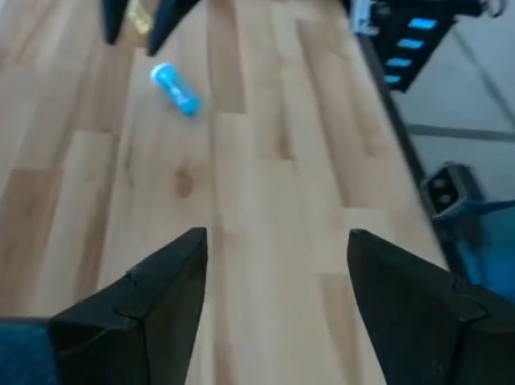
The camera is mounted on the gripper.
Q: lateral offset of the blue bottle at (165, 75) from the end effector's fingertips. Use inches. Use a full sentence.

The lateral shift required before the jaws line up with the blue bottle at (165, 75) is 4 in to the left.

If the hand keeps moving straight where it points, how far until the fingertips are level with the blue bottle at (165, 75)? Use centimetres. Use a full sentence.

The fingertips would come level with the blue bottle at (165, 75) after a forward move of 33 cm.

